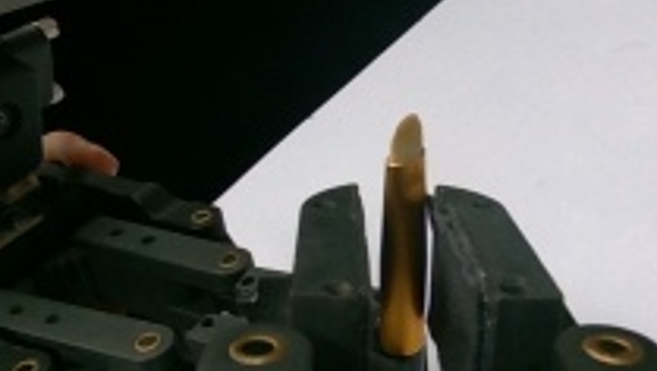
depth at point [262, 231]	46.4 centimeters
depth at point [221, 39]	116.8 centimeters
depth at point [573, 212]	31.1 centimeters
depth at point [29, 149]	16.2 centimeters
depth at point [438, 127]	43.5 centimeters
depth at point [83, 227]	16.5 centimeters
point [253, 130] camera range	122.6 centimeters
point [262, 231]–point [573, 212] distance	22.0 centimeters
